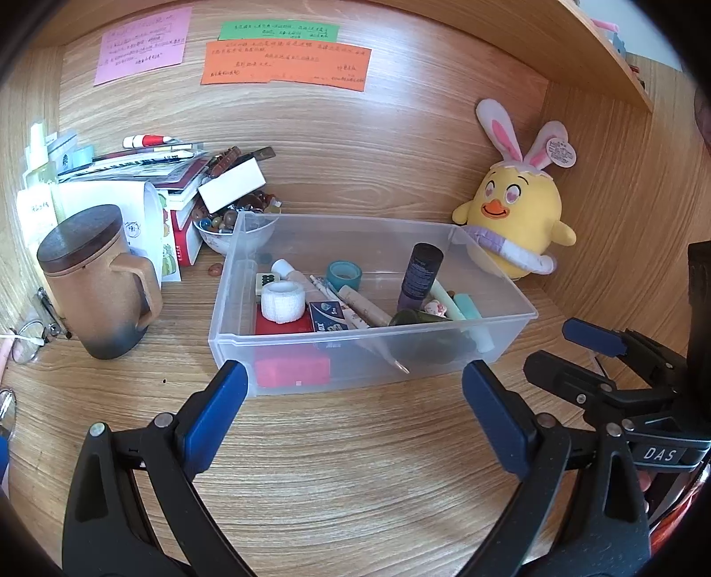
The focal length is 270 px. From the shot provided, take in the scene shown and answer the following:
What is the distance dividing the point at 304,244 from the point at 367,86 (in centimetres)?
22.5

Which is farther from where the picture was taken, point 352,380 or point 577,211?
point 577,211

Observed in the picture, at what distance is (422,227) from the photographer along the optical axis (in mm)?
306

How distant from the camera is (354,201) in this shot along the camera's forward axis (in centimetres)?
38.9

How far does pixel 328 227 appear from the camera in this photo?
27.9 centimetres

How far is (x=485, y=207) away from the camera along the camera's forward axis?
348 mm

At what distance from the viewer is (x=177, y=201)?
224mm

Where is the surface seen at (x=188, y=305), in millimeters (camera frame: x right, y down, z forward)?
(-172, 19, 244)

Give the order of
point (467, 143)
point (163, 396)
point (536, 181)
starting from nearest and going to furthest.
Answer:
point (163, 396) → point (536, 181) → point (467, 143)

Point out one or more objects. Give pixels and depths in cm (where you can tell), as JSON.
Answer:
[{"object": "brown lidded mug", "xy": [96, 284]}, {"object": "yellow plush chick", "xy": [516, 222], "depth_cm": 30.7}, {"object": "white tape roll", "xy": [283, 301], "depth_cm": 21.2}, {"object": "dark bottle", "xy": [422, 275], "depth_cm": 21.6}, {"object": "teal tape roll", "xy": [345, 275], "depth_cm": 30.8}, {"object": "red box", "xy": [291, 371], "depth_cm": 16.9}]

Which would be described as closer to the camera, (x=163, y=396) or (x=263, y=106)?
(x=163, y=396)

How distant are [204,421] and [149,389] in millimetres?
160

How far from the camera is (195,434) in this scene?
0.205ft

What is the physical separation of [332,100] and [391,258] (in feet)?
0.72

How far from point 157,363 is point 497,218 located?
0.42 meters

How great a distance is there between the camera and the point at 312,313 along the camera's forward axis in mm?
218

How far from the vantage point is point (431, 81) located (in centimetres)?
28.9

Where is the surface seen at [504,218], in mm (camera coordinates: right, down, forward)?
(200, -93, 320)
